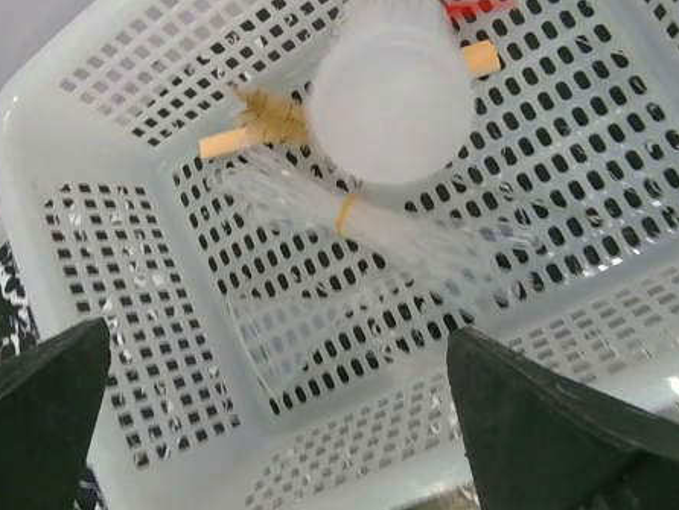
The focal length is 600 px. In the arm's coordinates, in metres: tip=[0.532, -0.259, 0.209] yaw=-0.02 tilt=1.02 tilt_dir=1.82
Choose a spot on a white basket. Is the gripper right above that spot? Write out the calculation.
White basket: at (621, 110)
Where the gripper would land: (414, 329)
Offset right in the picture ≈ 0.102 m
Offset up in the picture ≈ 0.108 m
Picture right, in the arm's axes = (cos(yaw), sin(yaw)) = (cos(-0.02), sin(-0.02)) = (1.000, -0.020)
Picture up, in the arm's axes = (-sin(yaw), cos(yaw)) = (0.020, 1.000)
Move = offset right × picture right + offset up × picture up = 0.102 × (1.000, -0.020) + 0.108 × (0.020, 1.000) = (0.104, 0.106) m
New position = tip + move = (0.532, -0.259) + (0.104, 0.106) = (0.636, -0.153) m
Length of the move = √(0.104² + 0.106²) = 0.148 m
Lined up (within 0.02 m)? 0.148 ≥ 0.02, so no
